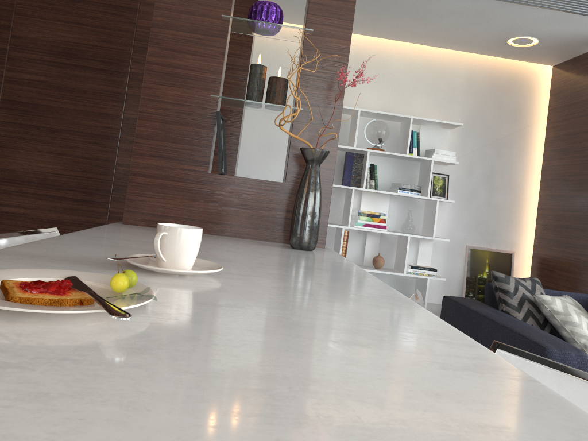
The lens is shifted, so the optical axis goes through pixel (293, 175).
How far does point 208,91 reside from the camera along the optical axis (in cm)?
183

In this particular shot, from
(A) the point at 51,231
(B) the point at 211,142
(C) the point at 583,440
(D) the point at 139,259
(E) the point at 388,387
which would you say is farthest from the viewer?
(B) the point at 211,142

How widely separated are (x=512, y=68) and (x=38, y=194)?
14.5 feet

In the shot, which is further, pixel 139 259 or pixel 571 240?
pixel 571 240

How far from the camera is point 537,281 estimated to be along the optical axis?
2743 millimetres

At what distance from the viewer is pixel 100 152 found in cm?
299

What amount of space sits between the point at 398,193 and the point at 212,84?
308cm

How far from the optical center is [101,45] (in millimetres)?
3014

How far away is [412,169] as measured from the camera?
4944 millimetres

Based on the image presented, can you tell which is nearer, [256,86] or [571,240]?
[256,86]

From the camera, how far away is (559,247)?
4508 millimetres

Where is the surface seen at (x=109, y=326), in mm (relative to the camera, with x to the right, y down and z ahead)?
(-202, 165, 554)

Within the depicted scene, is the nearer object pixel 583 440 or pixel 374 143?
pixel 583 440

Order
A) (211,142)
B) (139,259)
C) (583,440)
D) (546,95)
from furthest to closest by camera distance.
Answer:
(546,95) > (211,142) > (139,259) > (583,440)

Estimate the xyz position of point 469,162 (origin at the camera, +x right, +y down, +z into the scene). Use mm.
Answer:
(1736, -128, 5003)

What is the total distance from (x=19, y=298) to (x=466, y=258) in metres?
4.85

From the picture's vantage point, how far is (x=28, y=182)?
116 inches

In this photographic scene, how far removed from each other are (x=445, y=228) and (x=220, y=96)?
369 cm

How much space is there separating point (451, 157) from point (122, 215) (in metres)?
3.05

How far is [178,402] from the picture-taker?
15.1 inches

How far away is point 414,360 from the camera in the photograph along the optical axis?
576 millimetres

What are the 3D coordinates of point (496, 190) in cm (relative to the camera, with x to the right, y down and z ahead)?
(201, 16, 502)

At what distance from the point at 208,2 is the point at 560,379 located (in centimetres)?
158
